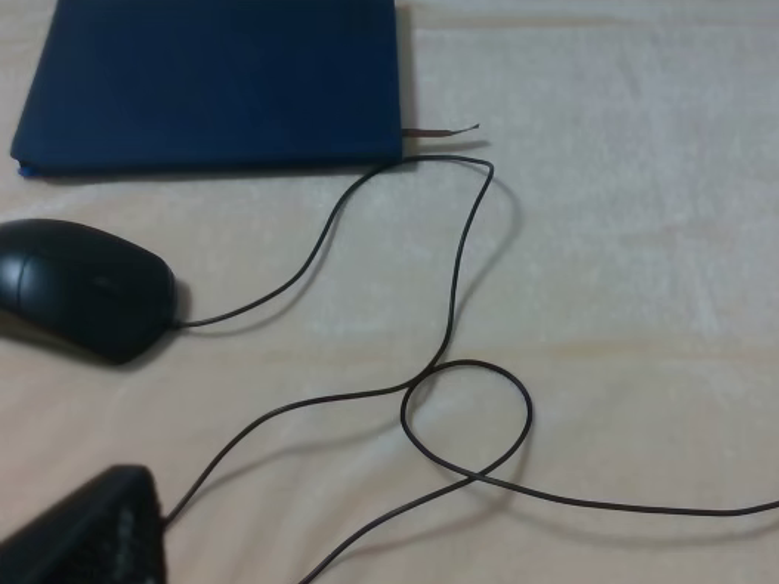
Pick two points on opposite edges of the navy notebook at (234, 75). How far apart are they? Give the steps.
Actual size ≈ 20.9 cm
Opposite edges: (33, 82), (397, 70)
Apparent size = √((397 − 33)² + (82 − 70)²) = 364 px
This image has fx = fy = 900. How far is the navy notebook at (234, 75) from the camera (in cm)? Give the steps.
Distance = focal length × actual size / apparent size = 900 × 20.9 / 364 = 51.7 cm
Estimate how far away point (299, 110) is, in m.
0.52
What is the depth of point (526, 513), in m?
0.38
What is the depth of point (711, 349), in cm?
43.9
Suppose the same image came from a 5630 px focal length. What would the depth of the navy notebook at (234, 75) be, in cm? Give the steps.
Distance = focal length × actual size / apparent size = 5630 × 20.9 / 364 = 323.3 cm
